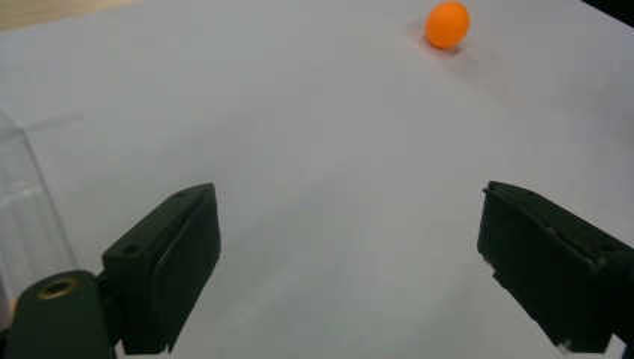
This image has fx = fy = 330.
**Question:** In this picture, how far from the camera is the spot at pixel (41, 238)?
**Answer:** 6.9 inches

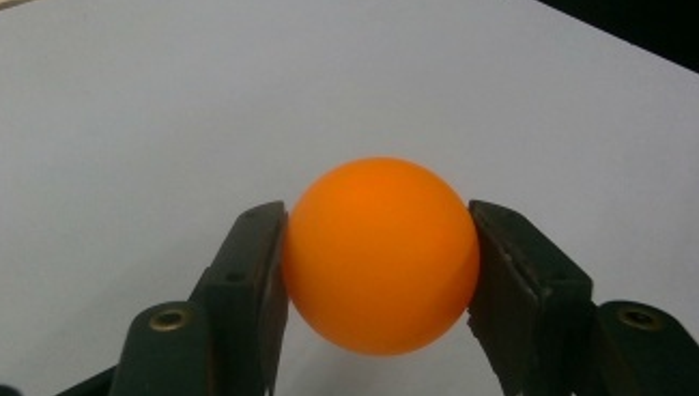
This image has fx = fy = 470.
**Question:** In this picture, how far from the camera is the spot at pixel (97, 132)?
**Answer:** 7.4 inches

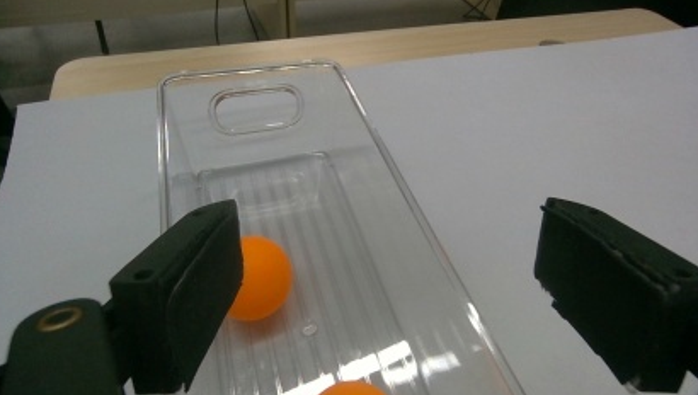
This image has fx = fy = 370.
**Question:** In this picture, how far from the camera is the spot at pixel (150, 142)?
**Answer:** 10.6 inches

